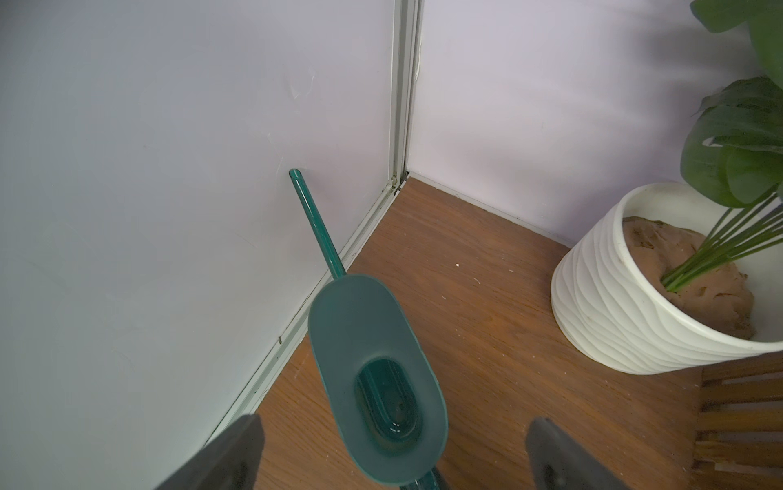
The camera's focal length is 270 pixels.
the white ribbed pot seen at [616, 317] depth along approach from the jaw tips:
200 mm
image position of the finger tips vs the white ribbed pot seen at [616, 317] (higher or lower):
Lower
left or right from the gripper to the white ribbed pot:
Right
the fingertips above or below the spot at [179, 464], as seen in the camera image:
Above
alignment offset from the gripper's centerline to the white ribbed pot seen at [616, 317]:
Right: 265 mm; down: 110 mm
